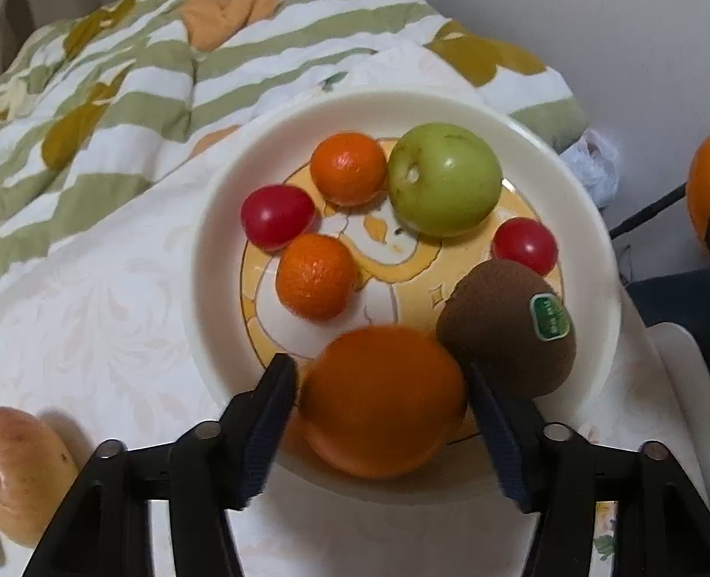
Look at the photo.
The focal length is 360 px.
Question: Quick one: how much further out is the surface at (121, 139) than the surface at (268, 132)?
A) 185 mm
B) 279 mm
C) 639 mm
D) 422 mm
Answer: A

Question: Let me check the distance from the surface at (597, 166) to the surface at (257, 476).
A) 1552 mm
B) 321 mm
C) 3413 mm
D) 706 mm
Answer: D

Question: So how far away from us is the surface at (257, 476) in this picture?
A) 77 mm
B) 49 mm
C) 32 mm
Answer: A

Question: Next, the distance between the surface at (268, 132) and the surface at (121, 139).
A) 1653 mm
B) 561 mm
C) 963 mm
D) 327 mm
Answer: D

